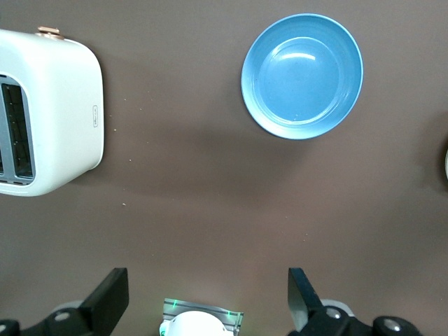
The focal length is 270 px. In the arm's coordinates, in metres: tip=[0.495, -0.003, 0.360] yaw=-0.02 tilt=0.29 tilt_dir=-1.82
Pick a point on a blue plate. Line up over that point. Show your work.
Blue plate: at (302, 73)
Going straight down, the gripper lands at: (233, 132)
Error right in the image: about 0.120 m
Error up in the image: about 0.101 m
Image right, in the arm's axes = (cos(yaw), sin(yaw)) = (cos(-0.02), sin(-0.02)) = (1.000, -0.020)
Image up, in the arm's axes = (-sin(yaw), cos(yaw)) = (0.020, 1.000)
Move = error right * image right + error up * image up = 0.120 * (1.000, -0.020) + 0.101 * (0.020, 1.000) = (0.122, 0.099) m
Target = tip + move = (0.495, -0.003) + (0.122, 0.099) = (0.617, 0.096) m
Distance to move = sqrt(0.122^2 + 0.099^2) = 0.157 m
Lined up before the move (within 0.02 m)? 0.157 >= 0.02, so no
